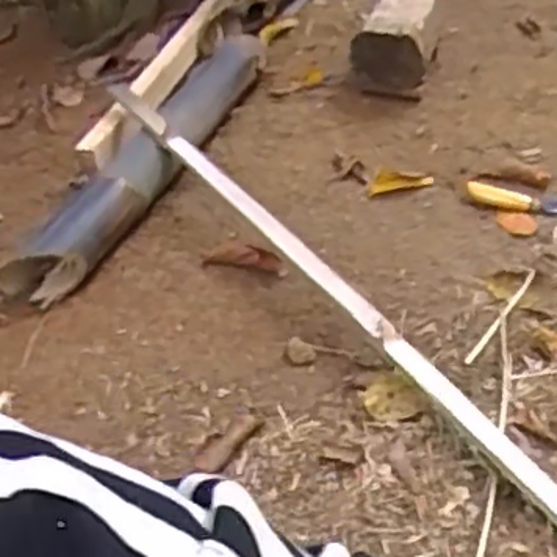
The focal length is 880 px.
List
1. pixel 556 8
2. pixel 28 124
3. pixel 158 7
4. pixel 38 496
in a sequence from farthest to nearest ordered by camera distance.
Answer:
pixel 158 7, pixel 556 8, pixel 28 124, pixel 38 496

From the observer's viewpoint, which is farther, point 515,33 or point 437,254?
point 515,33

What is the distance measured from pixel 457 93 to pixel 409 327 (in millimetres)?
663

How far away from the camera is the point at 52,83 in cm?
180.9

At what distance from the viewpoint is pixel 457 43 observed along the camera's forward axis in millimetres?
1676

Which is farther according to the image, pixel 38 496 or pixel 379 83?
pixel 379 83

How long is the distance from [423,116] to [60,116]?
2.375ft

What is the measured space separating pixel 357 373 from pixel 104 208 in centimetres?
45.5

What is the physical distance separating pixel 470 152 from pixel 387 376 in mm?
549

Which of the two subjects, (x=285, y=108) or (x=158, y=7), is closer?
(x=285, y=108)

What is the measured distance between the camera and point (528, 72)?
1609 millimetres

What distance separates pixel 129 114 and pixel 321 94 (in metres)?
0.382

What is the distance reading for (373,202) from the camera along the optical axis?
1.299 meters

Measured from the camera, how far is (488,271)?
3.669 feet

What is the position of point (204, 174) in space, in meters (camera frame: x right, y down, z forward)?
(-0.109, -0.153, 1.304)

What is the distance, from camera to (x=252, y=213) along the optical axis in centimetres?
121.7

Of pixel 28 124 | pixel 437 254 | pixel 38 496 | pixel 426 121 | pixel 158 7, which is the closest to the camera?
pixel 38 496

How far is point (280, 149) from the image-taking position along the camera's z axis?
4.736ft

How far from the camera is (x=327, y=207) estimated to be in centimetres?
128.9

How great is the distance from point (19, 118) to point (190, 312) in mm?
743

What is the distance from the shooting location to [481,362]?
97.9 centimetres

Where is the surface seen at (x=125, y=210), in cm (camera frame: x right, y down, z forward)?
(-21.0, -9.4, 122.8)

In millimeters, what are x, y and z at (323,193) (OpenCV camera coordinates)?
(67, -128, 1314)
